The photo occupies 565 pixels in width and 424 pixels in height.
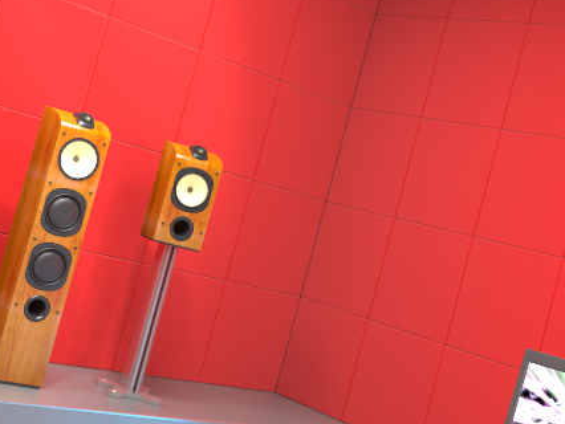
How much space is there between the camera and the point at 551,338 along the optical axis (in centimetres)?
483

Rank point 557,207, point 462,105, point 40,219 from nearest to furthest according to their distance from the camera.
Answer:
1. point 40,219
2. point 557,207
3. point 462,105

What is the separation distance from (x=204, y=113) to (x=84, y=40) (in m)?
0.71

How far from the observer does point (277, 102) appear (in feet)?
18.7

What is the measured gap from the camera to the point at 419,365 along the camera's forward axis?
5.33 m

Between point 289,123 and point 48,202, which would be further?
point 289,123

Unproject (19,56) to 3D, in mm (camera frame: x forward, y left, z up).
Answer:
(4792, 1064, 632)

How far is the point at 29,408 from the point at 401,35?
8.93ft

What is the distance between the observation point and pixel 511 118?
5220 millimetres

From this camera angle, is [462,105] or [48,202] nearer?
[48,202]

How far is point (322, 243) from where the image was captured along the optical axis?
5951 mm

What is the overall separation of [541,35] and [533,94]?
0.28 m

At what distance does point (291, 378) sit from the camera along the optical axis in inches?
233

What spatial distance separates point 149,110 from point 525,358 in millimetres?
3156

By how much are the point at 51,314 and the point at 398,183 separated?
1.93 meters

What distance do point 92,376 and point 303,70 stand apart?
1.80 m

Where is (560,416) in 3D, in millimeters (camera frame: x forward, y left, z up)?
(2306, -547, -402)

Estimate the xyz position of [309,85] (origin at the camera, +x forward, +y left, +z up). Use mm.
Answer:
(5801, -136, 627)

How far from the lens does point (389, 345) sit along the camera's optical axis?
5486 mm

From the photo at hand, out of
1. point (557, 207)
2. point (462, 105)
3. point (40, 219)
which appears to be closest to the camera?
point (40, 219)

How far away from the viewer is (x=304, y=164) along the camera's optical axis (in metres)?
5.87

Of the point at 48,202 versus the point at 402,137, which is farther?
the point at 402,137

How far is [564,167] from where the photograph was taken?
4.96 meters
